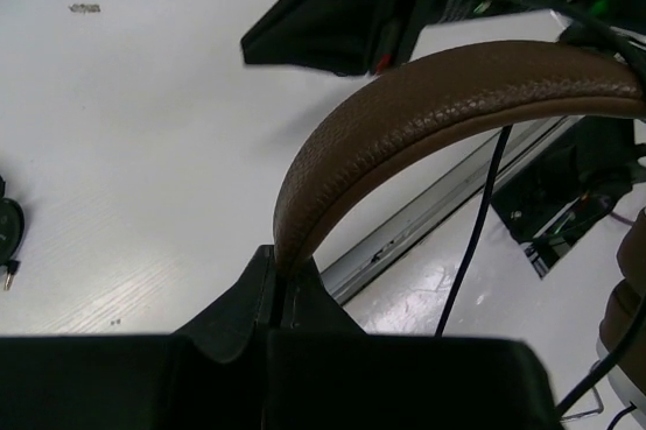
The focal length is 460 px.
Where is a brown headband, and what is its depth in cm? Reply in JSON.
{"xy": [454, 94], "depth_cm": 9.5}
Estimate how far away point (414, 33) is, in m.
0.263
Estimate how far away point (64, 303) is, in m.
0.427
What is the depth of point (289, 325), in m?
0.085
